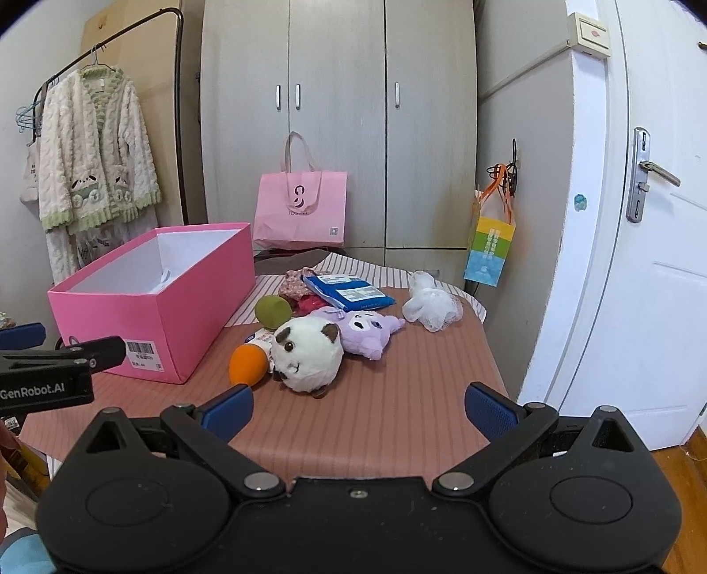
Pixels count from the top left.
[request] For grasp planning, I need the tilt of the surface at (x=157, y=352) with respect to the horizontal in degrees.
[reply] Around 89°.
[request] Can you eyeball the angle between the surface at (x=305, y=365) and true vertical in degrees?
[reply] Around 22°.
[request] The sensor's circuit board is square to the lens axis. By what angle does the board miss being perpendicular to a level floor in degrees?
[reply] Around 23°.
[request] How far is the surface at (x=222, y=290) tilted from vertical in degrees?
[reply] Around 1°.
